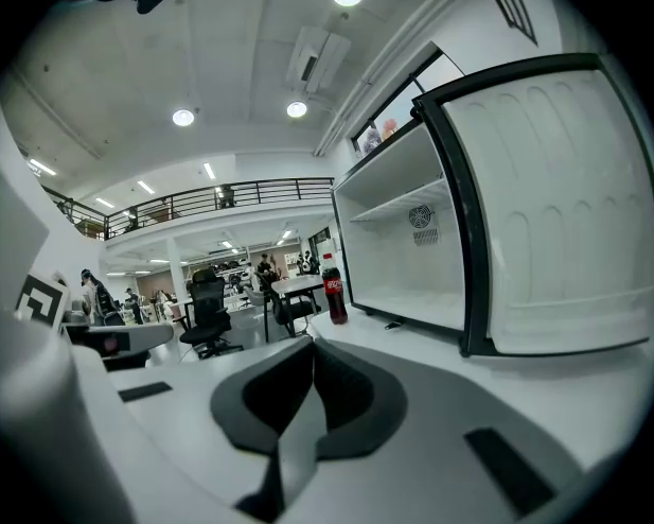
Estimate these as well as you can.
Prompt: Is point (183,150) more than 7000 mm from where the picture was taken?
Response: no

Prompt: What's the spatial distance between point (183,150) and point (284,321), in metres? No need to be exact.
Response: roughly 5.53 m

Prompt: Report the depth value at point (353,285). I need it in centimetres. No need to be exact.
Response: roughly 58 cm

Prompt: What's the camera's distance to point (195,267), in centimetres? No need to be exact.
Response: roughly 388 cm

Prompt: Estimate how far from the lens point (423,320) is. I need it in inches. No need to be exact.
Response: roughly 14 in

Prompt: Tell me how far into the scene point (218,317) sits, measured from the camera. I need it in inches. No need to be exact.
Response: roughly 66 in

